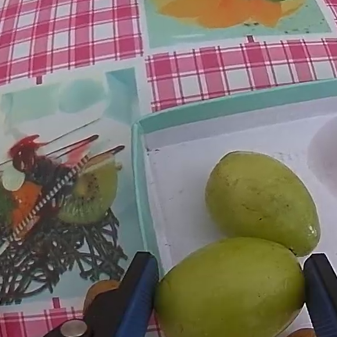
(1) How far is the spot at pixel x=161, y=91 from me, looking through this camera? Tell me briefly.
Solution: The spot at pixel x=161, y=91 sits about 7.5 inches away.
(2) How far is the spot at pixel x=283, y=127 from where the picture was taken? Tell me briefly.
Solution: Estimated at 7.1 inches.
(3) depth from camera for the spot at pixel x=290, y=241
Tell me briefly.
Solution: About 5.3 inches from the camera.
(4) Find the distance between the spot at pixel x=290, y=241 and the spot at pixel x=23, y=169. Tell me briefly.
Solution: ~5.4 inches
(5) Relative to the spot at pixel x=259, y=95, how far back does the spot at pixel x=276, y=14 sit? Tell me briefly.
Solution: Approximately 1.8 inches.
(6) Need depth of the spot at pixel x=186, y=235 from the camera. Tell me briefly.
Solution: Roughly 6.4 inches from the viewpoint.
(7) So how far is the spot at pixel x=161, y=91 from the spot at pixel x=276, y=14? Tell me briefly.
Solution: 3.6 inches or so.
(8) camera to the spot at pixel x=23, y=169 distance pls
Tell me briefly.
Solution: 7.1 inches, roughly.
